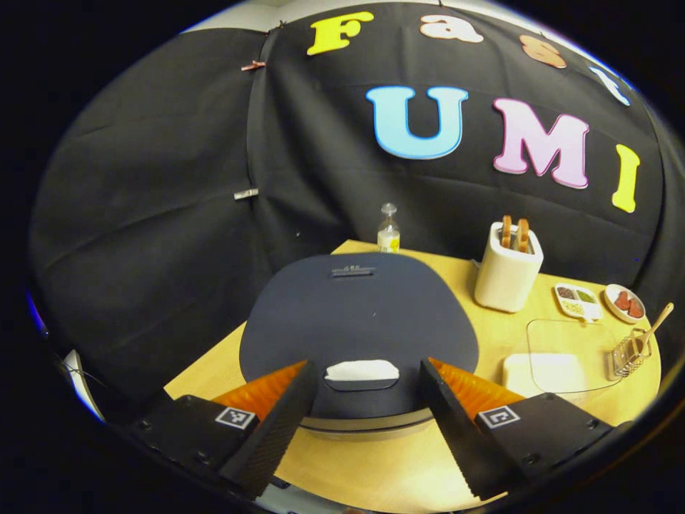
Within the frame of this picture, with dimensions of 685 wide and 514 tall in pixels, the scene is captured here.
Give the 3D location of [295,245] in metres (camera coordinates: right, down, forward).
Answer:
(-0.191, -0.054, 0.913)

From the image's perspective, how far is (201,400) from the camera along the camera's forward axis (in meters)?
0.070

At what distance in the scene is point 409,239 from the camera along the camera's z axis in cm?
76.8

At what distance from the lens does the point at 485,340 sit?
1.160ft

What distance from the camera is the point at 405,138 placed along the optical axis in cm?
62.1

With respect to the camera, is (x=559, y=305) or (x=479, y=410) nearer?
(x=479, y=410)

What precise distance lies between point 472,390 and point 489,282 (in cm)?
43.2

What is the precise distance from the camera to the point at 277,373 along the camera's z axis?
0.389 ft

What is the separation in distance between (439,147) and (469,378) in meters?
0.715

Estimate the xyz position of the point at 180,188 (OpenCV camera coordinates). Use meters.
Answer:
(-0.544, -0.255, 0.585)

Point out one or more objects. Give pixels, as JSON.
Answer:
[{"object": "rice cooker", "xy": [357, 314]}, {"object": "white button", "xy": [362, 370]}]

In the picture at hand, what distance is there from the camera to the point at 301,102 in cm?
67.3

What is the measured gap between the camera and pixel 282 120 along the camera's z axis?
0.741 metres

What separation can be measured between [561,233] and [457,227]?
395mm

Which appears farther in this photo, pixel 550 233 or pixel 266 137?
pixel 266 137

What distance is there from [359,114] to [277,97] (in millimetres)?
389

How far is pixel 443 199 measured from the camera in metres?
0.660

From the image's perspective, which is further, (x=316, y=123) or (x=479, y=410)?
(x=316, y=123)
